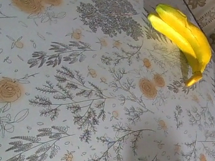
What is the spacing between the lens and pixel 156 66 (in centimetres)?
45.8

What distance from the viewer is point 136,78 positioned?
40.8 centimetres

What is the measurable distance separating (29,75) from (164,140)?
22.0 cm

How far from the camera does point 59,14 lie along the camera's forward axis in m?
0.379

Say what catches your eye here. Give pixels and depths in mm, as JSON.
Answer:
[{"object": "bananas", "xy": [182, 35], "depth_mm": 504}]

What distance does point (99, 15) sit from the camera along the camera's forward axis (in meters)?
0.434

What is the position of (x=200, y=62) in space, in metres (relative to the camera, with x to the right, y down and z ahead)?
(0.193, -0.039, 0.491)

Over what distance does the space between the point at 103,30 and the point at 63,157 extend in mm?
229

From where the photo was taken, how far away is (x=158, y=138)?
0.366m

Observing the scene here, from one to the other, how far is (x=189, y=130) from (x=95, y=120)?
7.74 inches

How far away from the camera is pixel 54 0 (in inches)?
15.27

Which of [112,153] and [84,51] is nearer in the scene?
[112,153]

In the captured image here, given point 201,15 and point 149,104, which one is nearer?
point 149,104

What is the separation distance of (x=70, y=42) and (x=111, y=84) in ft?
0.274

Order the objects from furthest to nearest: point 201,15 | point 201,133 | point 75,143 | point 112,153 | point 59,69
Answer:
point 201,15
point 201,133
point 59,69
point 112,153
point 75,143

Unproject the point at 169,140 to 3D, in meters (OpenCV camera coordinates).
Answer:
(0.100, 0.098, 0.380)

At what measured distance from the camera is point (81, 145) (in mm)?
291

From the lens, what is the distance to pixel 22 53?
1.020ft
